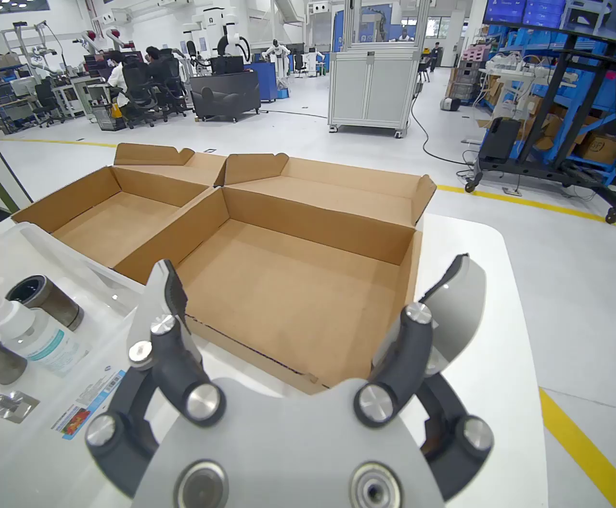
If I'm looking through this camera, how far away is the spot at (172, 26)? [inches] 190 inches
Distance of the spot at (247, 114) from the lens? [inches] 158 inches
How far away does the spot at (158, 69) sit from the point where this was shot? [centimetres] 361 centimetres
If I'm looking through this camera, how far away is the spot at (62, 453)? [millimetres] 181 millimetres
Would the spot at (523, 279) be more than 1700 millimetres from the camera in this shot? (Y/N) N
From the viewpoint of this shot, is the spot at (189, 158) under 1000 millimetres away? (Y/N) Y
